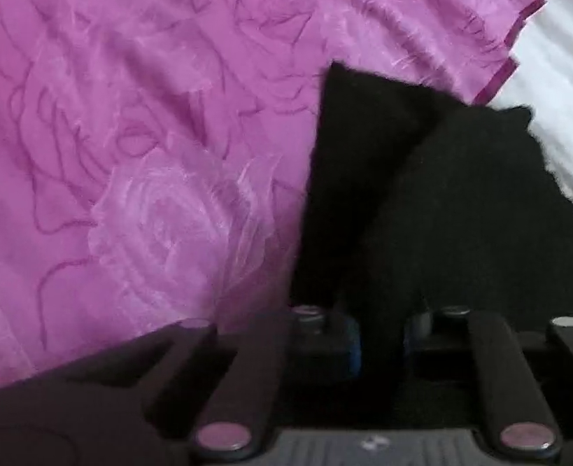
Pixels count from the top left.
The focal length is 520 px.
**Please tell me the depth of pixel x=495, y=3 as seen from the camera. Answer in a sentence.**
Along the camera's viewing axis, pixel x=495, y=3 is 38 centimetres out.

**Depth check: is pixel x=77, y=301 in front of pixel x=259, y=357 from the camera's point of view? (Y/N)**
N

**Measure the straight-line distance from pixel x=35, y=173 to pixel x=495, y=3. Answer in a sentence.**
The segment joining pixel x=35, y=173 and pixel x=495, y=3 has a length of 39 centimetres.

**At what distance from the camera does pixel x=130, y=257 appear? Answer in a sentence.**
From the viewpoint of this photo, pixel x=130, y=257 is 15 centimetres away.

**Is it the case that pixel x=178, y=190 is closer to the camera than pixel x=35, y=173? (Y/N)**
N

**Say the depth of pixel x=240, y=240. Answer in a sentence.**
The distance from the camera to pixel x=240, y=240 is 17 centimetres.

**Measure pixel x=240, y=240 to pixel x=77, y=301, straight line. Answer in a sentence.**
Going straight from pixel x=240, y=240 to pixel x=77, y=301 covers 6 centimetres.

